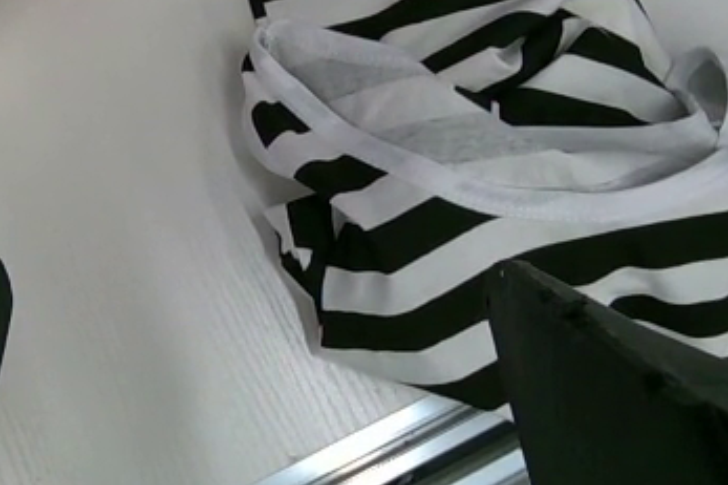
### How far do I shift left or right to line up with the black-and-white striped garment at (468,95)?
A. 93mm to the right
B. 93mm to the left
A. 93mm to the right

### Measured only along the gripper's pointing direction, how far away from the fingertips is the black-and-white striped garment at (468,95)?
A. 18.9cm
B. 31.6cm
A. 18.9cm

